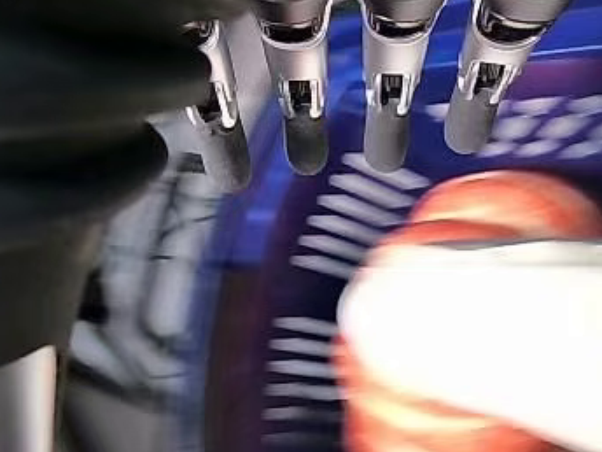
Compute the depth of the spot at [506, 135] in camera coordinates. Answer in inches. 11.0 in
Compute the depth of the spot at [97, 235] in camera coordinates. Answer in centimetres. 6.5 cm
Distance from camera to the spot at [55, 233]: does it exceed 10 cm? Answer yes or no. no
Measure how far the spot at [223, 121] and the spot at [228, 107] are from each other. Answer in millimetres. 6 mm
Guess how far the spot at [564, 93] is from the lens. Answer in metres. 0.239 m
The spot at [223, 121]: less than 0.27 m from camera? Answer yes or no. yes
